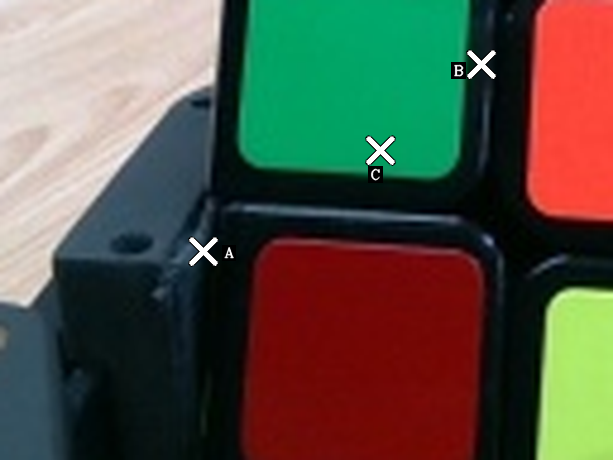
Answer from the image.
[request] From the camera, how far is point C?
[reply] 3 in
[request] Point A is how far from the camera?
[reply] 3 in
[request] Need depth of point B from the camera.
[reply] 3 in
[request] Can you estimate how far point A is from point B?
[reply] 1 in
